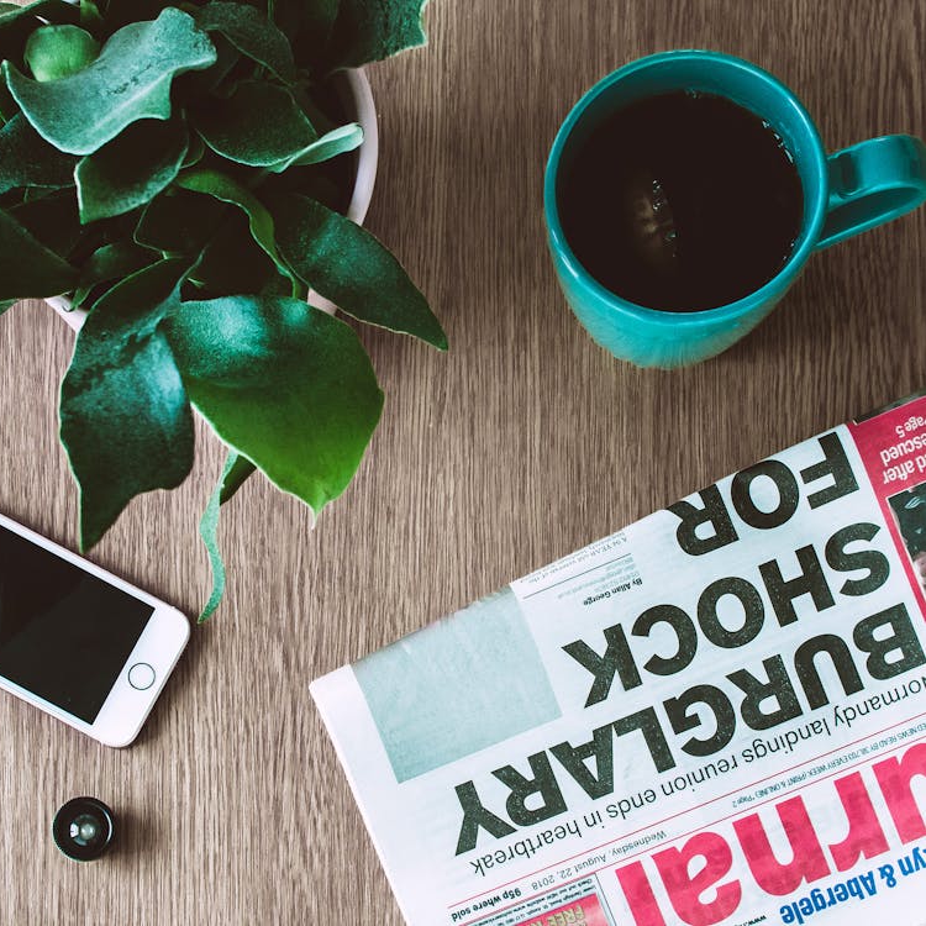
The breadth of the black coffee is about 76 mm.
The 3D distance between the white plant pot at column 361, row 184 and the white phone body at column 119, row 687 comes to 225 mm.
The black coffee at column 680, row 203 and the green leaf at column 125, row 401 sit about 224 mm from each other.
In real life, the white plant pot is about 121 mm long.
